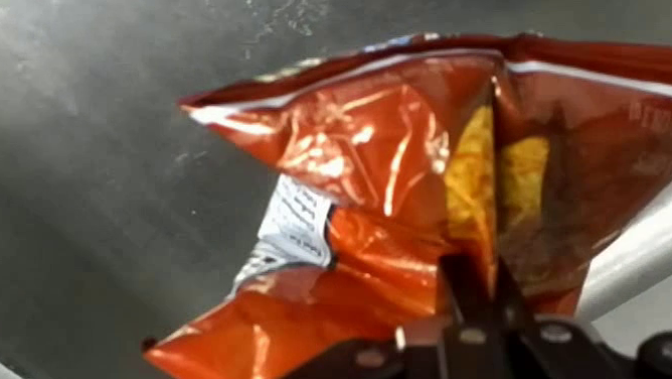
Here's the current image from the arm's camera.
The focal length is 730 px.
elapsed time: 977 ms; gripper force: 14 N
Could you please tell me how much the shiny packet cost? Sorry, the photo can't show that.
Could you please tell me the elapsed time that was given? 977 ms
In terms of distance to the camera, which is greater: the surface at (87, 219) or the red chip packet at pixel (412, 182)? the surface at (87, 219)
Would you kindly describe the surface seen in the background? It is a smooth, grey surface with a few pale marks on it.
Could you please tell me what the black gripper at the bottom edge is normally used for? It is normally used for grasping and holding objects.
